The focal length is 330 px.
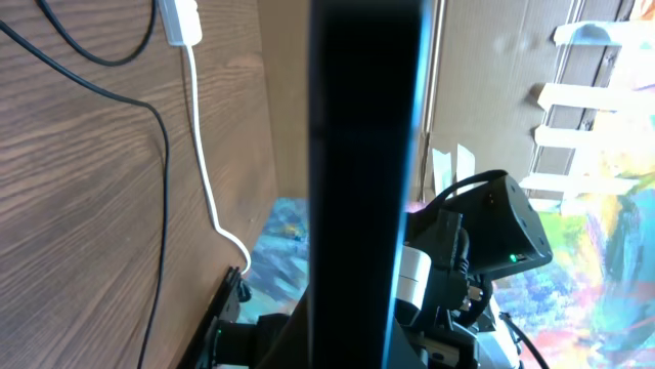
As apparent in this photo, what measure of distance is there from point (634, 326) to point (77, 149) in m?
1.652

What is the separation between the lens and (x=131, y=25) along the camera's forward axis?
0.367 metres

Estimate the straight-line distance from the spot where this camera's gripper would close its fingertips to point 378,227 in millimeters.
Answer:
52

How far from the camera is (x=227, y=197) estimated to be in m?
0.644

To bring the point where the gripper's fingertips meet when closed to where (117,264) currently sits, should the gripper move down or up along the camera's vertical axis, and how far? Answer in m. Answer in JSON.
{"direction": "down", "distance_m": 0.051}

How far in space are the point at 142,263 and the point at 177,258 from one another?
0.253ft

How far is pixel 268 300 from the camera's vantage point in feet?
4.119

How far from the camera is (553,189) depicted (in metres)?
0.954

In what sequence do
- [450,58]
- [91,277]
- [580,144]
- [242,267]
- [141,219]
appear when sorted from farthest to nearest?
[580,144], [450,58], [242,267], [141,219], [91,277]

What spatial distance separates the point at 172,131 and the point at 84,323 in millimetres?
248

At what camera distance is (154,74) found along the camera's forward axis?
409mm

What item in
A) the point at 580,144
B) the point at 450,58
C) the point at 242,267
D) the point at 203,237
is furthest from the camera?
the point at 580,144

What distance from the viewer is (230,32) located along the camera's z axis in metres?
0.647

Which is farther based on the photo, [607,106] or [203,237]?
[607,106]

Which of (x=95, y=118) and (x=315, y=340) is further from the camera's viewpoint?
(x=95, y=118)

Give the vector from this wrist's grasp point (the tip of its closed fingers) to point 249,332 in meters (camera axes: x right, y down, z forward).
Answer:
(-0.123, 0.196, 0.422)

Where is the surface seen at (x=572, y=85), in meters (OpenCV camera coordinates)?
(0.605, -0.247, 0.816)

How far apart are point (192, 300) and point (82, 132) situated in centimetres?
31.0

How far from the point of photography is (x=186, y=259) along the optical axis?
1.625 ft

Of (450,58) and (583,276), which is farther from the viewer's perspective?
(583,276)

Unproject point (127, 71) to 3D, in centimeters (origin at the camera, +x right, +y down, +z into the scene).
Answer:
(-22.1, -12.5, 36.2)

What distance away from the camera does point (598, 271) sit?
108.1cm

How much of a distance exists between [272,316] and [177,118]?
0.329 metres

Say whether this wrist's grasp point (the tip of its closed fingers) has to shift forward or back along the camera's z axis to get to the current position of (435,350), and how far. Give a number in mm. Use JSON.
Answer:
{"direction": "forward", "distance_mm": 91}

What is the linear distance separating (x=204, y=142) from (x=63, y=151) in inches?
10.36

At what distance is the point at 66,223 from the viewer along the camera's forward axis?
28.9 cm

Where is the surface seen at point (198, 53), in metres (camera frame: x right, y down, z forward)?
(-0.205, -0.206, 0.519)
